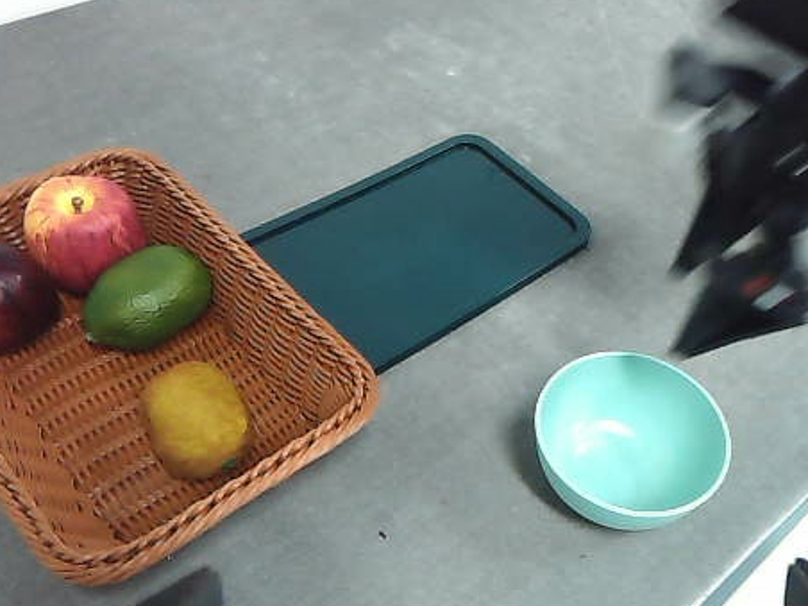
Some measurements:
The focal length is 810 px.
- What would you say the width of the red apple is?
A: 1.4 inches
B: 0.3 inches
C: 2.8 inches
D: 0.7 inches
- C
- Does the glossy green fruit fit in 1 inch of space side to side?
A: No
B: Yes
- A
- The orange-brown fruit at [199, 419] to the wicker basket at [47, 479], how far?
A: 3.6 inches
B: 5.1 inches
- A
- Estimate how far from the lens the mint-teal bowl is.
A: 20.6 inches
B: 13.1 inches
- A
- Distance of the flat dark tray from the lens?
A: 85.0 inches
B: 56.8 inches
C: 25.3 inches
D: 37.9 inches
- C
